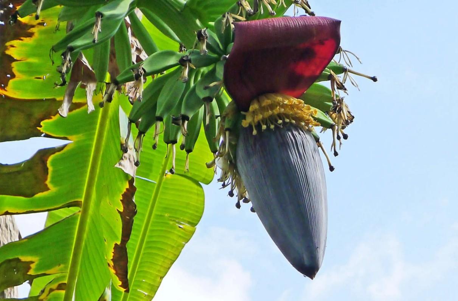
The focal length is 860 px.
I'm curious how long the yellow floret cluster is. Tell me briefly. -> Somewhere around 0.11 m.
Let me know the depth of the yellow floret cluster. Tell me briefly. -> 1.24 m.
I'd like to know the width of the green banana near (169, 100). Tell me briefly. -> The green banana near (169, 100): about 0.03 m.
